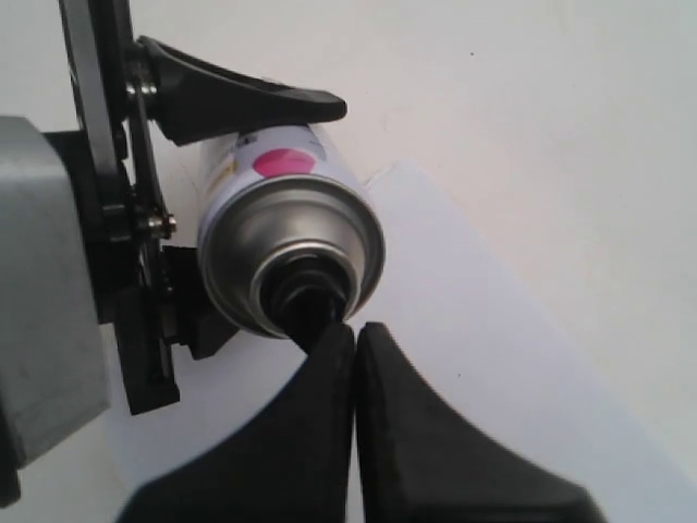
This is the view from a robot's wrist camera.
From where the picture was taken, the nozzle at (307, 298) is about 14cm away.
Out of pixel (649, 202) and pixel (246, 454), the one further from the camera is pixel (649, 202).
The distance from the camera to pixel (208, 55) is 40cm.
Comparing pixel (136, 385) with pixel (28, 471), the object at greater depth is pixel (28, 471).
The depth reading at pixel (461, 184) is 31cm.
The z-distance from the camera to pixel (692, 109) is 29cm.
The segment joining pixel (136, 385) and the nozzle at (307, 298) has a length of 10cm.
